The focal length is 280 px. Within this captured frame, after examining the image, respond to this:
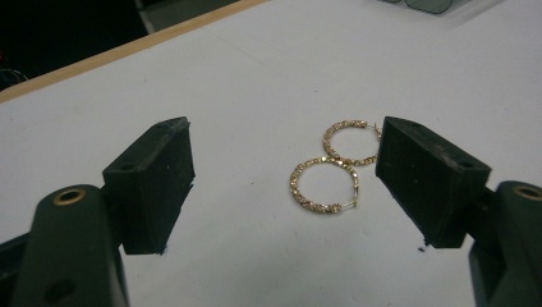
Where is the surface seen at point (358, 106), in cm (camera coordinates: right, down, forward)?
(7.1, -4.0, 22.8)

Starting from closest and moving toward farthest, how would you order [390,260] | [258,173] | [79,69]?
[390,260] → [258,173] → [79,69]

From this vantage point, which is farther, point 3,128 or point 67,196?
point 3,128

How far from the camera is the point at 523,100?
209 mm

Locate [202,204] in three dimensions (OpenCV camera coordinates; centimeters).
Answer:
(-4.6, 3.2, 18.1)

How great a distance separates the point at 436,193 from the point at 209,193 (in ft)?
0.461

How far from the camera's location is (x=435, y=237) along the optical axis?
0.081 meters

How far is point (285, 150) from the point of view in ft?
0.673

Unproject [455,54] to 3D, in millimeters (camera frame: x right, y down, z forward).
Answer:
(176, -97, 262)

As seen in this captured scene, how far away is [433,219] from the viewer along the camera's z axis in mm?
81

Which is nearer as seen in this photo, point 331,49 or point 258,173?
point 258,173

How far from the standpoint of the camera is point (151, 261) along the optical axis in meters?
0.158

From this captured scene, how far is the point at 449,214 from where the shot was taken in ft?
0.251

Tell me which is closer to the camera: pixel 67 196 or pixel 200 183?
pixel 67 196

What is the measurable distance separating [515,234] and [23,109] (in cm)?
40.4

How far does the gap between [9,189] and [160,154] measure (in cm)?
21.7

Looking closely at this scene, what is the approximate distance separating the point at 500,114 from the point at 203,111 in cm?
23.6

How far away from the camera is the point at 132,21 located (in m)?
1.459

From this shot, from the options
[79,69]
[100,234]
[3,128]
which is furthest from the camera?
[79,69]

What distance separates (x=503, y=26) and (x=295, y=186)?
293 mm

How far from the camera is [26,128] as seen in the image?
269 mm

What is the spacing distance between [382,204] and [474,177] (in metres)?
0.096

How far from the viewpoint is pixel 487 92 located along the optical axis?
22.0cm
